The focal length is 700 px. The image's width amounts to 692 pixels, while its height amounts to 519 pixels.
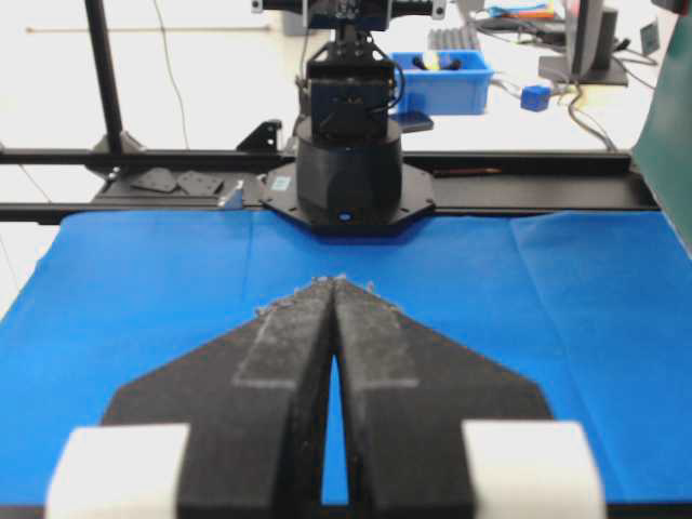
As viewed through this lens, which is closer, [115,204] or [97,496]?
[97,496]

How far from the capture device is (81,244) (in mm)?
694

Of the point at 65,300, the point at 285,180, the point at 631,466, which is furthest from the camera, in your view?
the point at 285,180

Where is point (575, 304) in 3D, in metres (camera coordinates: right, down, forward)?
(0.201, 0.030, 0.605)

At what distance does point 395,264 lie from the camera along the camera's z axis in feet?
2.16

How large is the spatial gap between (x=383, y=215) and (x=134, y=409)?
24.63 inches

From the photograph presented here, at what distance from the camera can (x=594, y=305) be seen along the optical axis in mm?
603

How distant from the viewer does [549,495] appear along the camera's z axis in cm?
7.7

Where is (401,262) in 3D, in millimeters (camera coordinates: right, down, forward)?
(57, -7, 663)

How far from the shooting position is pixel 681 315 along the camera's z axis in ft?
1.93

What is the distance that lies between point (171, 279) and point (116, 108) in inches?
12.39

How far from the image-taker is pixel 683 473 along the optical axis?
77 millimetres

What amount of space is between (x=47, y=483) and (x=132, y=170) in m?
0.84

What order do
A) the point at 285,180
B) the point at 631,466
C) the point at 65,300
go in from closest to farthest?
the point at 631,466 < the point at 65,300 < the point at 285,180

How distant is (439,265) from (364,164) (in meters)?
0.12

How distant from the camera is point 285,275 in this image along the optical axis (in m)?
0.64

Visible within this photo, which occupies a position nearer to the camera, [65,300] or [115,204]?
[65,300]

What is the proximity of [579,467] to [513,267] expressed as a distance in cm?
59.5

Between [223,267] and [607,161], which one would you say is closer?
[223,267]

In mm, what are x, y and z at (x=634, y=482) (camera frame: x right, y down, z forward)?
(32, 23, 77)

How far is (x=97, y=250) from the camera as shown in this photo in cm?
68.6

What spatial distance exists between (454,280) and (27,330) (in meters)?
0.37

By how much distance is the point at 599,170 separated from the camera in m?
0.84
